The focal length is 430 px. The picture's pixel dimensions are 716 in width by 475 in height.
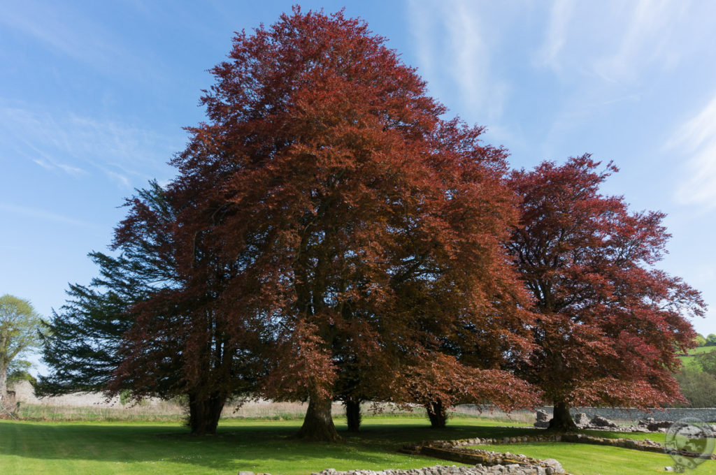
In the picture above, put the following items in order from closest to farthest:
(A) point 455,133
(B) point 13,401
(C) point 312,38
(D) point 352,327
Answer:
1. (D) point 352,327
2. (C) point 312,38
3. (A) point 455,133
4. (B) point 13,401

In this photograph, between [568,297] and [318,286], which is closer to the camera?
[318,286]

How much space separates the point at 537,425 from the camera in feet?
99.0

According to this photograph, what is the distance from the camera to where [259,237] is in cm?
1540

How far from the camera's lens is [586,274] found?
1883 cm

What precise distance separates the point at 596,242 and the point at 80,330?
26212 millimetres

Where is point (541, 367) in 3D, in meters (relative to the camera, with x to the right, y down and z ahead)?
(8.45, 5.97, 20.02)

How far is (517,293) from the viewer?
52.1ft

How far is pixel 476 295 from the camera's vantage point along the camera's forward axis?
45.7 feet

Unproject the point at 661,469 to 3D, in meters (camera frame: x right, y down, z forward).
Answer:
(7.85, 6.00, 11.23)

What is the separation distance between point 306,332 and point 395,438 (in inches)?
356

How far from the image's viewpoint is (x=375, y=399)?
49.0ft

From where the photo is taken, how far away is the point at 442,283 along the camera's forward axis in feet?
48.9

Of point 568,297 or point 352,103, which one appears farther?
point 568,297

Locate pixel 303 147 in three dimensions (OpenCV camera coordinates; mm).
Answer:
(-1557, -2568, 12328)

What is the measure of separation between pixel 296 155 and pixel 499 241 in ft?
28.2

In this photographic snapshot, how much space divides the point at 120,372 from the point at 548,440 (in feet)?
54.9

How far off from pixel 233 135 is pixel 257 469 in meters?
10.5

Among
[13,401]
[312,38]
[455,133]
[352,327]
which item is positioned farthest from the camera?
[13,401]

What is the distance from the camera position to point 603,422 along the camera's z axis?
2862 centimetres

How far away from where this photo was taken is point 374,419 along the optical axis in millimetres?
37688

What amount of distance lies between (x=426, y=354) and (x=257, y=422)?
23611mm

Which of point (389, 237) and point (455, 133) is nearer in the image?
point (389, 237)
